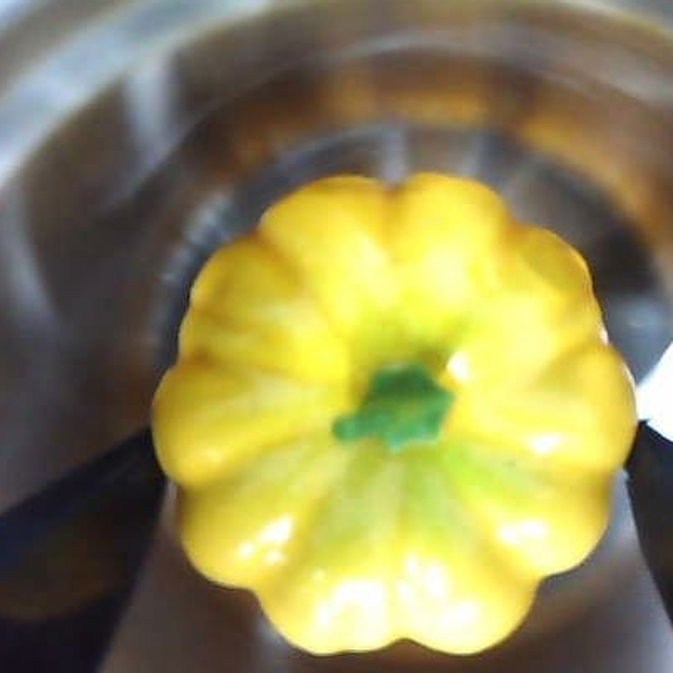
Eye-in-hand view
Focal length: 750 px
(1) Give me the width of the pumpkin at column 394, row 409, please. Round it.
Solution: 6 cm
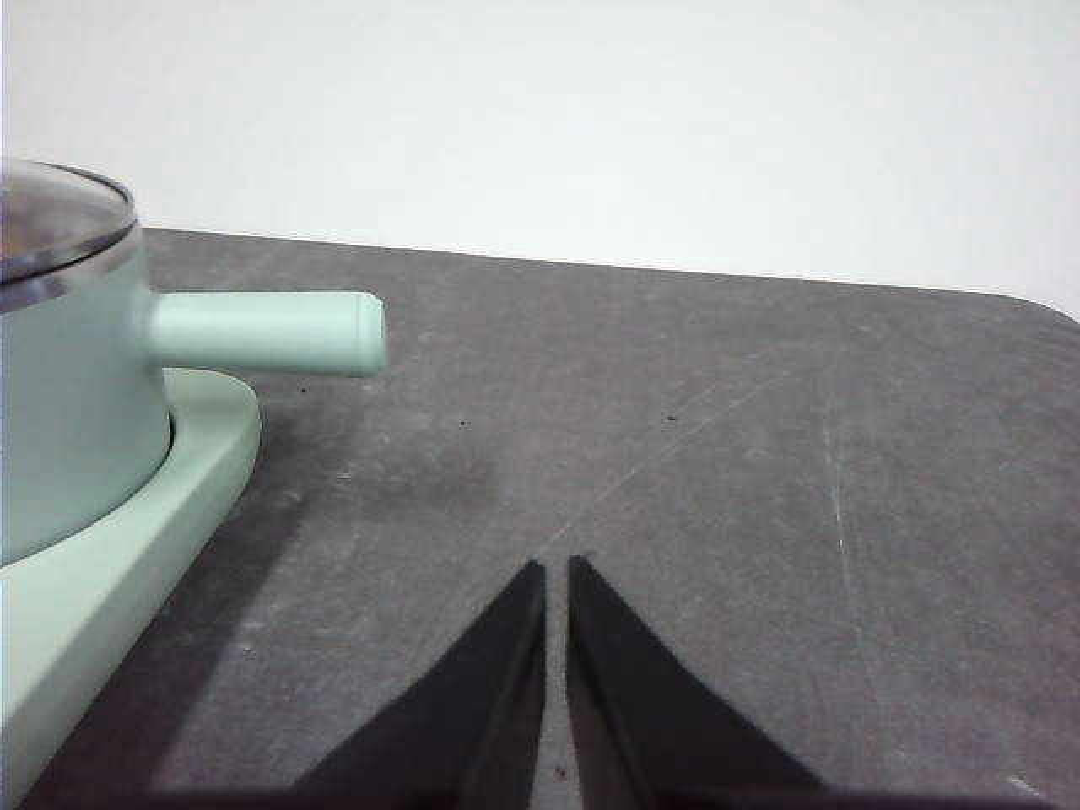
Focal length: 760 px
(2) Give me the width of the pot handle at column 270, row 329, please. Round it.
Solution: 3 cm
